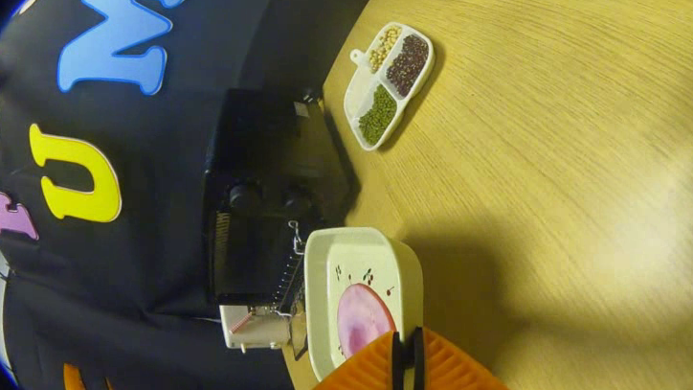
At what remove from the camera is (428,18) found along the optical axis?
11.10 inches

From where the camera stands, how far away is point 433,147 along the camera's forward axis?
0.853 feet

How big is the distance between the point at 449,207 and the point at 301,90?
1.422 feet

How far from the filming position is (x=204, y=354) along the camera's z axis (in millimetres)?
860

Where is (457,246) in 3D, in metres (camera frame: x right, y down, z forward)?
(0.084, 0.045, 0.220)

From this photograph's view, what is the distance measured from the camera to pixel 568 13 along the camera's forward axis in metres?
0.13

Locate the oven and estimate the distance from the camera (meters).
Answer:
[271, 191], 0.345 meters

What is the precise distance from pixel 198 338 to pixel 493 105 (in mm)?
1081

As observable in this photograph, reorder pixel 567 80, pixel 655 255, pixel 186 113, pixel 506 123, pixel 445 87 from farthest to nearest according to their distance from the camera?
pixel 186 113, pixel 445 87, pixel 506 123, pixel 567 80, pixel 655 255

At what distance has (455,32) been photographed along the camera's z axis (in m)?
0.24

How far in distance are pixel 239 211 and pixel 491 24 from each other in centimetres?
33.9

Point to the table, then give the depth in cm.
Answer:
(601, 191), 12.1 cm

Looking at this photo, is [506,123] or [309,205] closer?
[506,123]

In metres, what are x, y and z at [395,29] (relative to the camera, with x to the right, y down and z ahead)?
(0.049, -0.226, 0.315)

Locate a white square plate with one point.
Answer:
(352, 267)

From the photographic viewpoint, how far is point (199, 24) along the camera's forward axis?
406mm

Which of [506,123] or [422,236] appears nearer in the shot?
[506,123]

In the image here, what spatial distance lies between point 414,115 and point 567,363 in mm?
272

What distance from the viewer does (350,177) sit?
0.41 metres

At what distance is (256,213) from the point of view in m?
0.36
